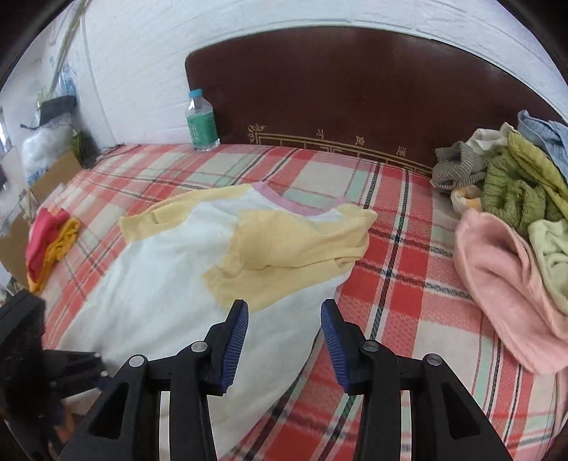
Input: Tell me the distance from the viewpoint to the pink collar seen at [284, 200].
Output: about 263 millimetres
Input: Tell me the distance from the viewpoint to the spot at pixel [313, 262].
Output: about 198 millimetres
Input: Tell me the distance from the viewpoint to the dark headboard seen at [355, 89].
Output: about 259 millimetres
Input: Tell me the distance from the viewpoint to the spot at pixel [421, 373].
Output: about 60 millimetres
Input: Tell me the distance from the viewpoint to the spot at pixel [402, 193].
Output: about 262 millimetres
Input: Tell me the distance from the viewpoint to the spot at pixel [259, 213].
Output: about 199 millimetres
